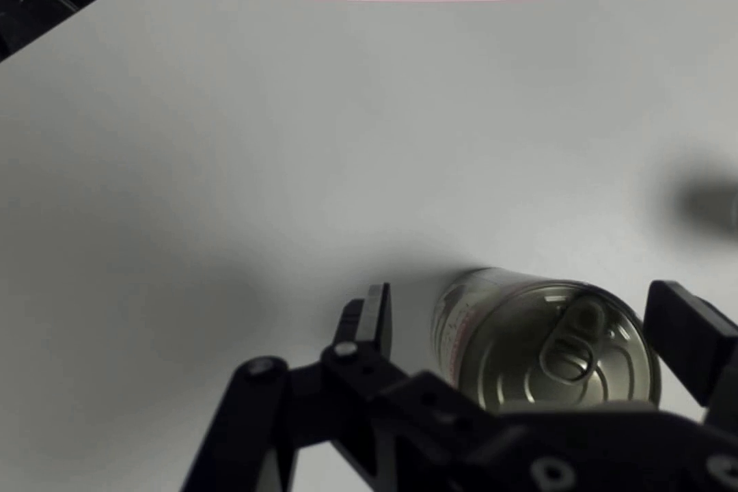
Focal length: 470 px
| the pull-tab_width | 0.018m |
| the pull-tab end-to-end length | 0.032m |
